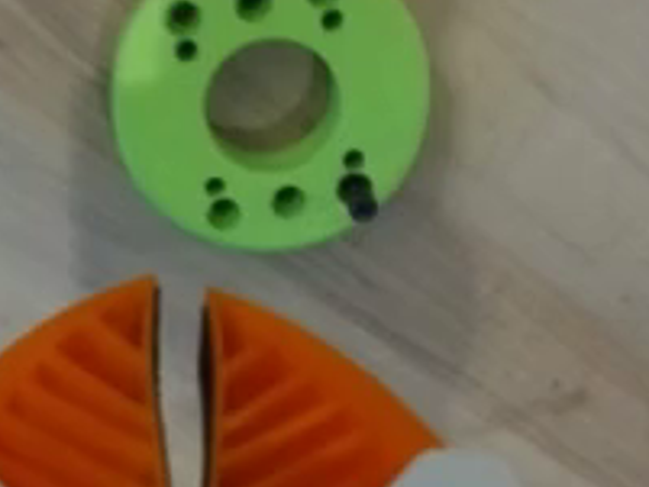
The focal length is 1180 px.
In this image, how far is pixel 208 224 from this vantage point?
0.340m

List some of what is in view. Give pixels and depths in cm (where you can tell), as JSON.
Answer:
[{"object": "small black screw", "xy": [356, 201], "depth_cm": 33.8}, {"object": "lime-green ring disc", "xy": [266, 82]}]

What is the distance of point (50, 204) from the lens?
35.1 centimetres

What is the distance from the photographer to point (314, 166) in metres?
0.338

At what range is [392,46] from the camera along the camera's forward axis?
12.96 inches

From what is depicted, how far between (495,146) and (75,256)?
13.1cm

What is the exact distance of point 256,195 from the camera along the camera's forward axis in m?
0.339

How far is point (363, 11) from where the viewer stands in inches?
12.76

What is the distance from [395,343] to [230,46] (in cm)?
11.9

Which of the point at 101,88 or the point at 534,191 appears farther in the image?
the point at 534,191

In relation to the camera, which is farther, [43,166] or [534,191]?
[534,191]

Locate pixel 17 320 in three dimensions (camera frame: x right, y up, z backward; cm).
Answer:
(-9.7, -2.5, -36.4)

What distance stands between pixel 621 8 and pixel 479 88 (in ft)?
0.148

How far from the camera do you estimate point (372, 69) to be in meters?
0.331

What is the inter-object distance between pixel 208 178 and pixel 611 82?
0.403 feet

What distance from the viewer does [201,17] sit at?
12.51 inches

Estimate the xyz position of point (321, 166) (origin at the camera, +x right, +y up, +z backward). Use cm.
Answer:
(-0.2, 2.2, -33.9)
